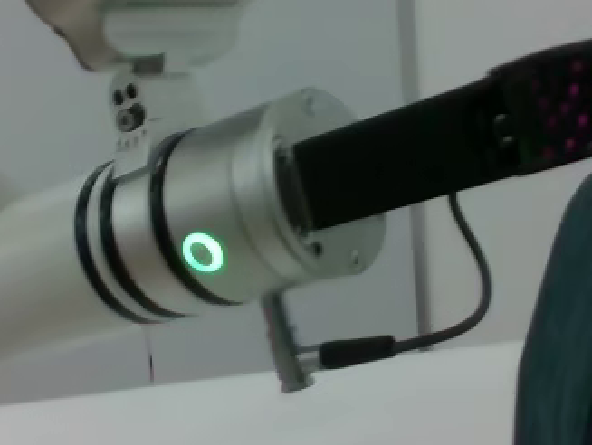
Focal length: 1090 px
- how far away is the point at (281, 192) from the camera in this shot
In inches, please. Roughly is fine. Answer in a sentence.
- The estimated depth of the point at (281, 192) from the camera is 11in.
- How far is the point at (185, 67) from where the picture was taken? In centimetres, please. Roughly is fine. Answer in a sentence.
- The range from the camera to the point at (185, 67) is 34cm.
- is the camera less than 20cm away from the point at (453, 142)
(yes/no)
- no
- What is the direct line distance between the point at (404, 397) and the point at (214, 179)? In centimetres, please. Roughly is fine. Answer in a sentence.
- The direct distance between the point at (404, 397) and the point at (214, 179) works out to 33cm.
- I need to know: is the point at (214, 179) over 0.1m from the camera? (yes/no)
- yes
